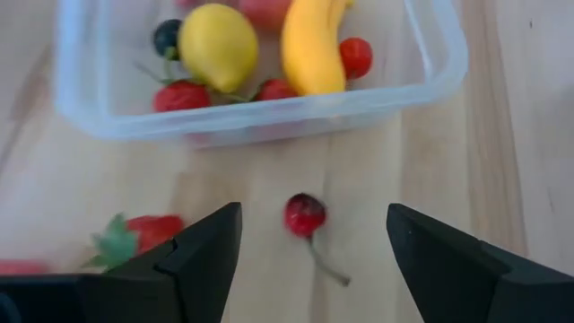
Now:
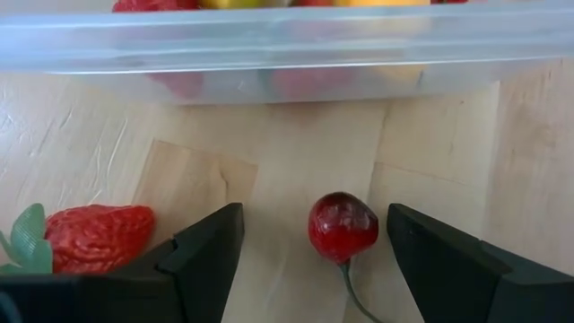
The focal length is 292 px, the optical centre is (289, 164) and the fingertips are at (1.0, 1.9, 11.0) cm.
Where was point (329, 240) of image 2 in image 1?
[296, 224]
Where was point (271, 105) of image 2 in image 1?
[255, 143]
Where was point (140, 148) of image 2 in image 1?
[170, 178]
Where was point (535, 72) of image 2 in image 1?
[420, 107]
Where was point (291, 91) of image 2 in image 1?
[268, 134]
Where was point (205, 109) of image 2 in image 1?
[214, 149]
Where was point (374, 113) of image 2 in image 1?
[322, 141]
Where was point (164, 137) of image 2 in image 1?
[186, 170]
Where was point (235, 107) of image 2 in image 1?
[232, 146]
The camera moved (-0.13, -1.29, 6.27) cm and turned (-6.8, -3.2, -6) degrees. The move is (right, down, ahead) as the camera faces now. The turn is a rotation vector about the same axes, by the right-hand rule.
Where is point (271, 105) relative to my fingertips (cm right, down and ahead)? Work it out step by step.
Match in image 1: (255, 143)
Lens distortion: small
Without the rotation = (255, 143) rotated by (6.8, 3.2, 6) degrees = (275, 105)
Disparity in x = 275 - 271 = 4 px, too small to triangulate
Depth ~ 12.0 cm
Right of the camera = (x - centre x) * depth / focal length = (271 - 289) * 12.0 / 292 = -0.7 cm
Down from the camera = (y - centre y) * depth / focal length = (105 - 164) * 12.0 / 292 = -2.4 cm
Offset = (right, down, depth) - fingertips = (-0.7, -2.4, 12.0) - (1.0, 1.9, 11.0) = (-1.7, -4.3, 1.0) cm
Is that point where the fingertips would close? no
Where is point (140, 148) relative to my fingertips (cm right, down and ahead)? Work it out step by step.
Match in image 1: (170, 178)
Lens distortion: small
Without the rotation = (170, 178) rotated by (6.8, 3.2, 6) degrees = (189, 132)
Disparity in x = 189 - 140 = 49 px
Pixels from centre = 189 - 289 = -100 px
Depth = (focal length * move right - pixels from centre * move ahead) / disparity = (292 * (-0.13) - (-100) * 6.27) / 49 = (-37.96 - (-627)) / 49 = 589.04 / 49 = 12.0 cm
Right of the camera = (x - centre x) * depth / focal length = (140 - 289) * 12.0 / 292 = -6.1 cm
Down from the camera = (y - centre y) * depth / focal length = (148 - 164) * 12.0 / 292 = -0.7 cm
Offset = (right, down, depth) - fingertips = (-6.1, -0.7, 12.0) - (1.0, 1.9, 11.0) = (-7.1, -2.6, 1.0) cm
Is that point where the fingertips would close? no
